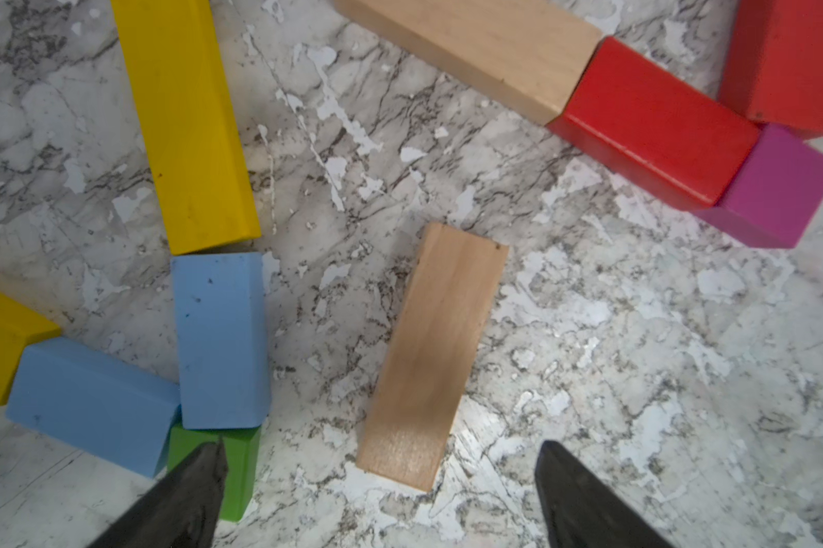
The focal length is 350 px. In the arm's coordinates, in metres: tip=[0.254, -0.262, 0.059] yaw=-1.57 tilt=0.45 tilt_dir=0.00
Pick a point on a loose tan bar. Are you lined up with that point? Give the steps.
Loose tan bar: pixel (431, 356)
Spot straight below the gripper: (372, 404)
Offset right in the picture ≈ 0.021 m
Offset up in the picture ≈ 0.017 m
Picture right, in the arm's axes = (cos(yaw), sin(yaw)) = (cos(-1.57), sin(-1.57)) = (0.001, -1.000)
Picture up, in the arm's axes = (-sin(yaw), cos(yaw)) = (1.000, 0.001)
Move = offset right × picture right + offset up × picture up = 0.021 × (0.001, -1.000) + 0.017 × (1.000, 0.001) = (0.017, -0.021) m
Goal = tip + move = (0.254, -0.262) + (0.017, -0.021) = (0.271, -0.283) m
Length of the move = √(0.017² + (-0.021)²) = 0.027 m
Lined up (within 0.02 m)? 0.027 ≥ 0.02, so no
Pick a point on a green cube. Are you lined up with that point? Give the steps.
Green cube: pixel (243, 468)
Spot straight below the gripper: (372, 404)
Offset right in the picture ≈ -0.048 m
Offset up in the picture ≈ -0.021 m
Picture right, in the arm's axes = (cos(yaw), sin(yaw)) = (cos(-1.57), sin(-1.57)) = (0.001, -1.000)
Picture up, in the arm's axes = (-sin(yaw), cos(yaw)) = (1.000, 0.001)
Move = offset right × picture right + offset up × picture up = -0.048 × (0.001, -1.000) + (-0.021) × (1.000, 0.001) = (-0.021, 0.048) m
Goal = tip + move = (0.254, -0.262) + (-0.021, 0.048) = (0.233, -0.214) m
Length of the move = √((-0.021)² + 0.048²) = 0.052 m
Lined up (within 0.02 m)? 0.052 ≥ 0.02, so no
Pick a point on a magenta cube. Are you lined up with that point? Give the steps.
Magenta cube: pixel (783, 185)
Spot straight below the gripper: (372, 404)
Offset right in the picture ≈ 0.140 m
Offset up in the picture ≈ 0.073 m
Picture right, in the arm's axes = (cos(yaw), sin(yaw)) = (cos(-1.57), sin(-1.57)) = (0.001, -1.000)
Picture up, in the arm's axes = (-sin(yaw), cos(yaw)) = (1.000, 0.001)
Move = offset right × picture right + offset up × picture up = 0.140 × (0.001, -1.000) + 0.073 × (1.000, 0.001) = (0.073, -0.140) m
Goal = tip + move = (0.254, -0.262) + (0.073, -0.140) = (0.327, -0.402) m
Length of the move = √(0.073² + (-0.140)²) = 0.158 m
Lined up (within 0.02 m)? 0.158 ≥ 0.02, so no
